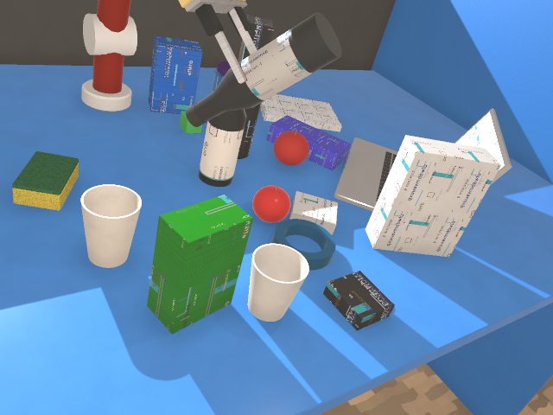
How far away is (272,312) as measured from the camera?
709 millimetres

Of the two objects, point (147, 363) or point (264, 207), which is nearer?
point (147, 363)

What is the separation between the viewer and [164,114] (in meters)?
1.176

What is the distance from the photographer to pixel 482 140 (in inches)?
43.23

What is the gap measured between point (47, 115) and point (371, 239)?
0.712m

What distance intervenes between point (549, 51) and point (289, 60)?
106.0cm

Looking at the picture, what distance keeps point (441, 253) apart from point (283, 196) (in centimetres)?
33.1

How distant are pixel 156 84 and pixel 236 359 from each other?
71.2 cm

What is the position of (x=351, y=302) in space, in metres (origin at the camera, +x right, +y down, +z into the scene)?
(0.113, 0.143, 0.758)

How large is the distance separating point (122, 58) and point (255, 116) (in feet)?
1.078

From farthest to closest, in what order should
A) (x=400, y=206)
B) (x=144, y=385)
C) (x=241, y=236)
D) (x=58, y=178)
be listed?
(x=400, y=206) → (x=58, y=178) → (x=241, y=236) → (x=144, y=385)

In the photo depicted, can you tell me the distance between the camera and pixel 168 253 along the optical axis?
615mm

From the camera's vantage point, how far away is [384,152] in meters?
1.269

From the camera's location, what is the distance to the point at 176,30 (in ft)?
4.550

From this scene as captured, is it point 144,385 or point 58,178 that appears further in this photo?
point 58,178

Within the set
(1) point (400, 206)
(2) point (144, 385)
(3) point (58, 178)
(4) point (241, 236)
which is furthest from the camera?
(1) point (400, 206)

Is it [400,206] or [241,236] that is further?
[400,206]

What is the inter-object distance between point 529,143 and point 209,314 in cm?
114.0

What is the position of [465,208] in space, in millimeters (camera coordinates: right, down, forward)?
(341, 2, 904)

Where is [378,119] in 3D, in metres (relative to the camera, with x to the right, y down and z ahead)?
(0.299, -0.259, 1.475)

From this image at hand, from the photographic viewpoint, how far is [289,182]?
1.058 meters

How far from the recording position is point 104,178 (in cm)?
91.3

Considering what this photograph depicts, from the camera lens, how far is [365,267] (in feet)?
2.894
